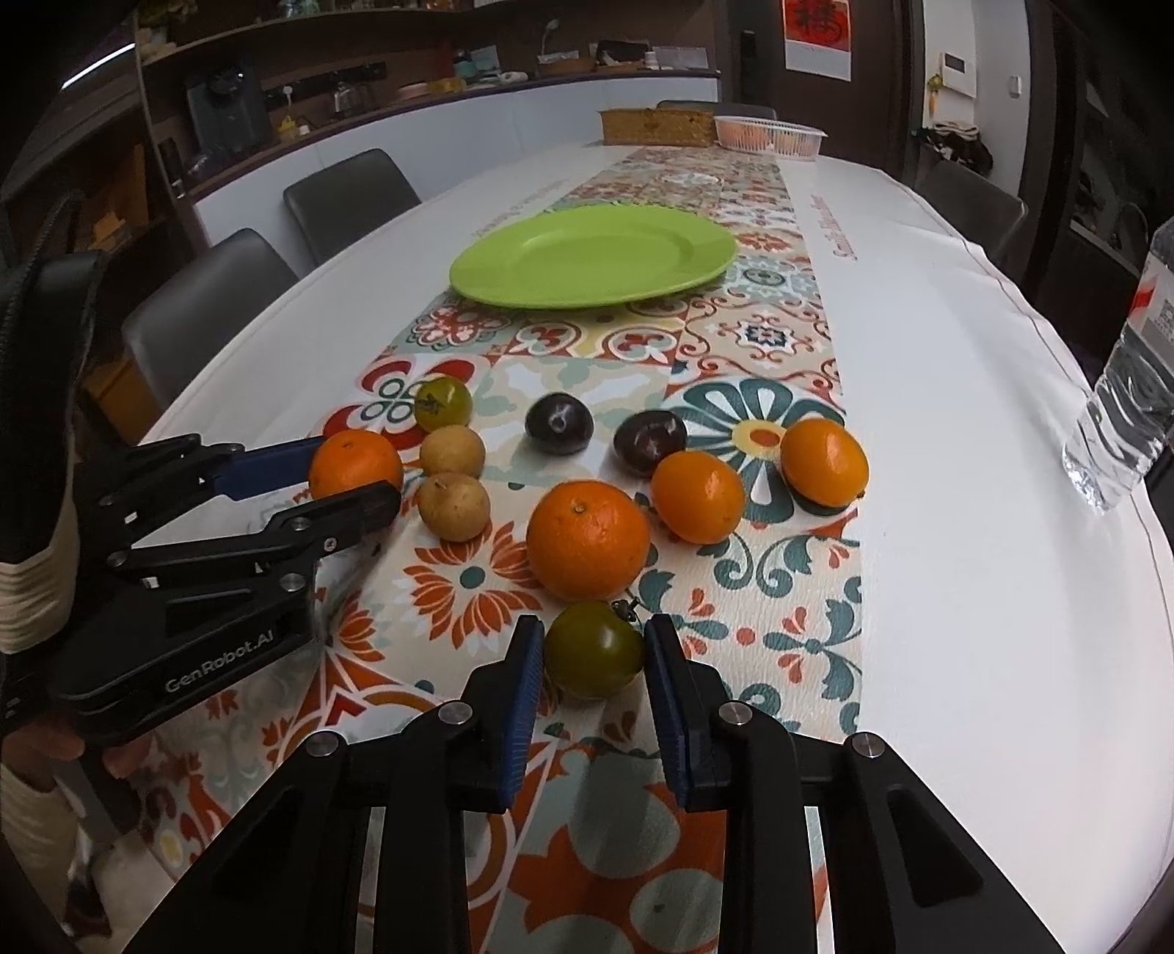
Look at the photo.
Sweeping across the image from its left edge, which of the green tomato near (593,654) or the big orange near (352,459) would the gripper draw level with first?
the big orange
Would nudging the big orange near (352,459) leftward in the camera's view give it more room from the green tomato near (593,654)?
yes
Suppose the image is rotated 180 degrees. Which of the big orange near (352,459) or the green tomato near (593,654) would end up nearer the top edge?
the green tomato
